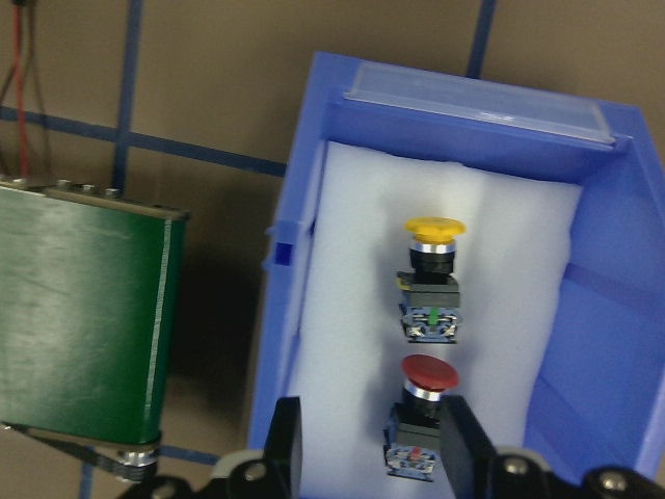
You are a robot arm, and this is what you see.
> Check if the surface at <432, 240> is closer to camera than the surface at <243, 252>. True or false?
True
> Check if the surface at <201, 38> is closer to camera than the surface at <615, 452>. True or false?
False
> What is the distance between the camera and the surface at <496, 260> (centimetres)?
33.1
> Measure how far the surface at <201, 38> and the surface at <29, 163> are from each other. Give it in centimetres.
15.6
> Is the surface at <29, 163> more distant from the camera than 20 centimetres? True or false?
True
